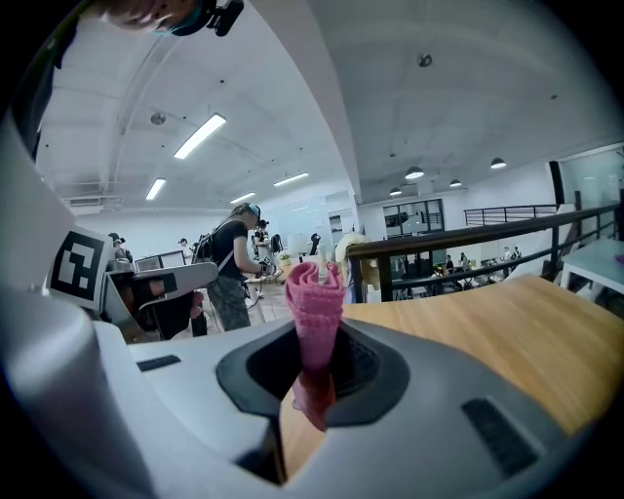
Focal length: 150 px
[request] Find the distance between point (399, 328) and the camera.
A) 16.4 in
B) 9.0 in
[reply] A
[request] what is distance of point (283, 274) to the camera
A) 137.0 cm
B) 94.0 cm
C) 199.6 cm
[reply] A
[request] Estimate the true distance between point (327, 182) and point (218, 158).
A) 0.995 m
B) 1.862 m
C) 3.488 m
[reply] C
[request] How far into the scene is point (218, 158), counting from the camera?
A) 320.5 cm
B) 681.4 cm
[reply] A
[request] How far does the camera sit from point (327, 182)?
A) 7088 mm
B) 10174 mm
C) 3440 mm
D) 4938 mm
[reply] D
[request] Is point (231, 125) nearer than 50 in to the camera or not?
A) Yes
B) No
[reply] B
